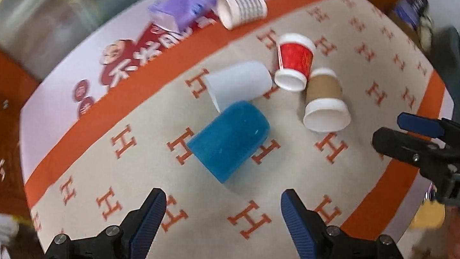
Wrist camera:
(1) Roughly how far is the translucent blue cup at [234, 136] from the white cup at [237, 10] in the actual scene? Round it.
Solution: 10 inches
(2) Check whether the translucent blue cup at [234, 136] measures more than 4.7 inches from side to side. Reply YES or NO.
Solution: NO
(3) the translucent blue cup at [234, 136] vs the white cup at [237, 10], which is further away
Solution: The white cup
